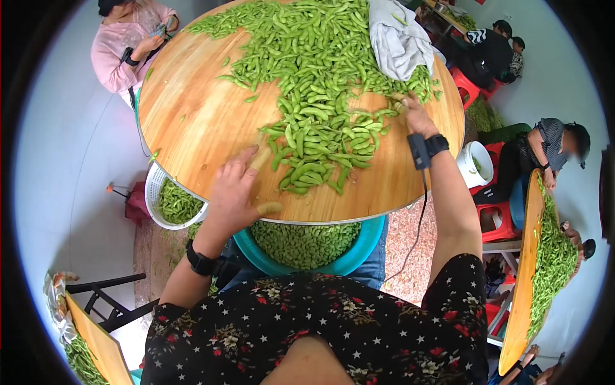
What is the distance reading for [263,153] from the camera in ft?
1.000

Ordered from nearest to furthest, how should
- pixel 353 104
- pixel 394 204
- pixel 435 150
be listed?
pixel 435 150 < pixel 394 204 < pixel 353 104

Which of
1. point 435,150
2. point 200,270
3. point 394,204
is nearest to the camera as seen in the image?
point 200,270

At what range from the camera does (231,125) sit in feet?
1.214

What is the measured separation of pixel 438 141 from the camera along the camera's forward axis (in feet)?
1.069

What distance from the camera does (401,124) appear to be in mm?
432

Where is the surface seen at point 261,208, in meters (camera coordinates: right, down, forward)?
(-0.090, 0.023, 0.320)

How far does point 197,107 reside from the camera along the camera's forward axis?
1.217 feet

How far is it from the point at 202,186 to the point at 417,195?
453mm

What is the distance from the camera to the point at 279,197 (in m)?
0.353

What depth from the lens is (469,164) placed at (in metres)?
0.964

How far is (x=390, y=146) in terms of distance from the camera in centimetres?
41.5

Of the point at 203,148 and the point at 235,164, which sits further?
the point at 203,148

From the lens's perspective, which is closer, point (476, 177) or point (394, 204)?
point (394, 204)

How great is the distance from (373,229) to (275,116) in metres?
0.388

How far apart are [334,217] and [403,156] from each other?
0.220 m

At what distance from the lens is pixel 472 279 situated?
179mm

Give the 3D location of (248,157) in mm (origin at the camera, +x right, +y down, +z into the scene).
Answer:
(-112, -62, 312)

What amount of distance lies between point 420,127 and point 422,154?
0.074 meters

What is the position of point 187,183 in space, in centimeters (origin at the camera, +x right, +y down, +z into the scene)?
(-25.3, -2.2, 33.1)

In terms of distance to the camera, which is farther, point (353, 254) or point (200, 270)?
point (353, 254)

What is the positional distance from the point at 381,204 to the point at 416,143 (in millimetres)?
141

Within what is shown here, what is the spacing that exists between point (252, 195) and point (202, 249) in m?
0.134
